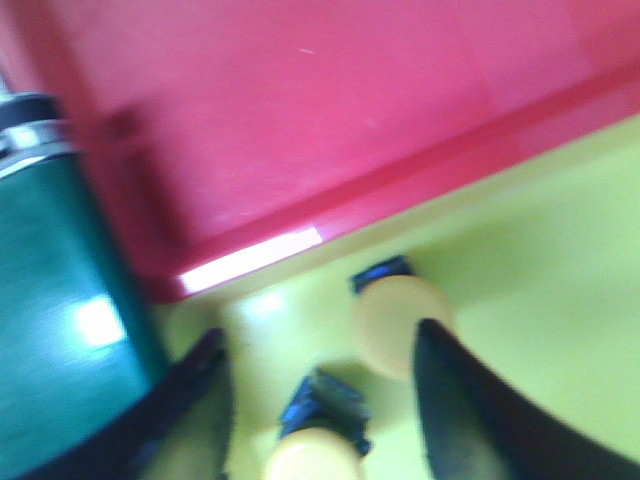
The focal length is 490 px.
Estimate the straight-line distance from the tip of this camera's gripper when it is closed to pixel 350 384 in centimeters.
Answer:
15.2

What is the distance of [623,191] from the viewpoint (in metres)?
0.24

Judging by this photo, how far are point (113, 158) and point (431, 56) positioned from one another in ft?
0.57

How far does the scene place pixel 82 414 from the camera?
20.3 cm

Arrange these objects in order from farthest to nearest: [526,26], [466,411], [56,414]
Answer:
1. [526,26]
2. [56,414]
3. [466,411]

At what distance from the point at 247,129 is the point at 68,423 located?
158 mm

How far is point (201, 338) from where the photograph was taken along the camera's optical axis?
0.342 feet

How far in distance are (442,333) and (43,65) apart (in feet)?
0.79

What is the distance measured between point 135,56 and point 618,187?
256 mm

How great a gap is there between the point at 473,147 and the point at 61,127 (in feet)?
0.58

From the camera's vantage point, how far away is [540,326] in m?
0.25

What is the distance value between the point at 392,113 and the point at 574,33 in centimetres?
9.4

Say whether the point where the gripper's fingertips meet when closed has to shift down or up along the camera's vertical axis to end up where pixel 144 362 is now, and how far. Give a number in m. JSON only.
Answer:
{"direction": "down", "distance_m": 0.023}

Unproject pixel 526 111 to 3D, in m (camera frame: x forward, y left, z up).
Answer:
(0.233, -0.096, 0.056)

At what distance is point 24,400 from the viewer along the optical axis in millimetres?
204

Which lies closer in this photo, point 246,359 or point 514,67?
point 514,67

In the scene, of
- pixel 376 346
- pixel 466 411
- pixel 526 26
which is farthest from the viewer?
pixel 526 26

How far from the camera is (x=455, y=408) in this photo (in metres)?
0.09

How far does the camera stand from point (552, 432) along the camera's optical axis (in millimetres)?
71

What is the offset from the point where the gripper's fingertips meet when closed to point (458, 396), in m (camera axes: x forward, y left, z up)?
(-0.033, -0.022, 0.003)

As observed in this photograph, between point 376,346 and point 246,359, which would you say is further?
point 246,359

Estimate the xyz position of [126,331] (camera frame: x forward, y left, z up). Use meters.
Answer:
(0.201, 0.080, -0.042)

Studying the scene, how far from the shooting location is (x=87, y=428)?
20.3 centimetres

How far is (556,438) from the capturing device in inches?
2.72

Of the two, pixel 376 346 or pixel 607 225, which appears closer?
pixel 376 346

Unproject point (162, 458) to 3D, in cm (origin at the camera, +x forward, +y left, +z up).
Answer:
(6.8, 2.2, -3.1)

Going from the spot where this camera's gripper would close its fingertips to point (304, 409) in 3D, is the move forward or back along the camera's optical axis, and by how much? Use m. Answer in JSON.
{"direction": "forward", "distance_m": 0.099}
